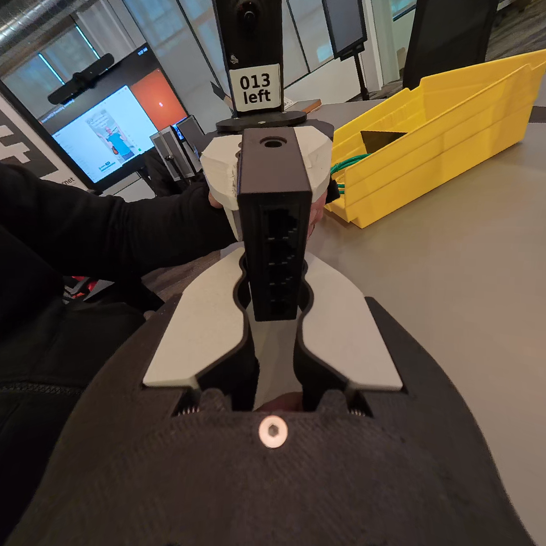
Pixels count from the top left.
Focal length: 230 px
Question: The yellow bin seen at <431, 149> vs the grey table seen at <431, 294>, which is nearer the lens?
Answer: Should be the grey table.

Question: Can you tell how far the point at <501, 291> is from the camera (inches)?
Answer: Close to 8.3 in.

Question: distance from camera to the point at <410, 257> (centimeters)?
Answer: About 28.4 cm.

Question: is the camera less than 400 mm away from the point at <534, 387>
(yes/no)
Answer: Yes

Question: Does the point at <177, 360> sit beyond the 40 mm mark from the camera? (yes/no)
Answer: Yes

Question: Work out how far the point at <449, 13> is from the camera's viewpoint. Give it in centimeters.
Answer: The camera is 87.1 cm from the point at <449, 13>.

